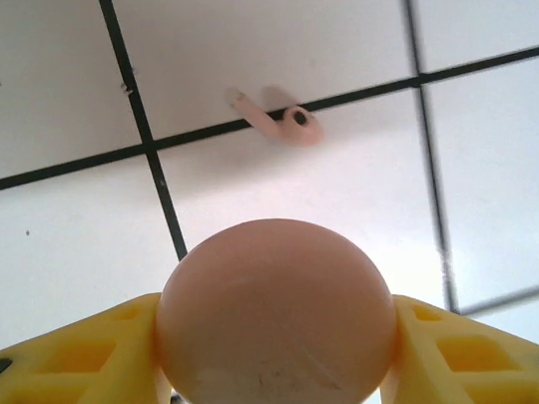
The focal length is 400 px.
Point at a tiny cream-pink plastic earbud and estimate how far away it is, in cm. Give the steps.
Pixel: (298, 129)
Opposite edges: (238, 111), (323, 133)
Apparent size = sqrt((323 - 238)^2 + (133 - 111)^2) = 88 px
Actual size: about 3.2 cm
Distance from the camera = focal length * actual size / apparent size = 400 * 3.2 / 88 = 14.5 cm
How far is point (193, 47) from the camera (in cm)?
13.2
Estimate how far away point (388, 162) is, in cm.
14.8
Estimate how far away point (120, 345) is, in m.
0.069
